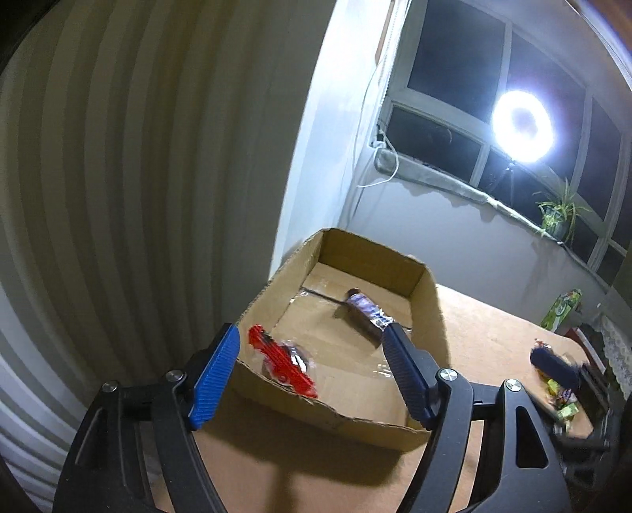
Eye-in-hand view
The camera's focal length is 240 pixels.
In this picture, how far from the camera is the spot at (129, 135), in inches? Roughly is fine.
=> 5 in.
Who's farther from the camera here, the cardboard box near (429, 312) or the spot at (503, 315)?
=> The spot at (503, 315).
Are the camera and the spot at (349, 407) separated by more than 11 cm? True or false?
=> True.
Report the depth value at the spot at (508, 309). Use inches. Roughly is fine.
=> 31 in.
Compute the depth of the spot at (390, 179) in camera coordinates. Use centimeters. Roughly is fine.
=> 75 cm.
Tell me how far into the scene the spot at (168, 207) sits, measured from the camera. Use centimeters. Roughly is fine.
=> 21 cm.
